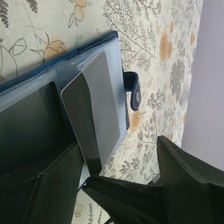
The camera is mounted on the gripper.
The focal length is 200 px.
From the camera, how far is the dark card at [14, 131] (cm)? 9.2 cm
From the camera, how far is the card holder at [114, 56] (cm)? 16.0 cm
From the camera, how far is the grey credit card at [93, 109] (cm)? 13.6 cm
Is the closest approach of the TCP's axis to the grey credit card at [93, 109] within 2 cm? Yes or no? no
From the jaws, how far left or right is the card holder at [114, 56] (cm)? left 0.6 cm
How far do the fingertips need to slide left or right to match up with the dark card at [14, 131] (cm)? left 4.8 cm
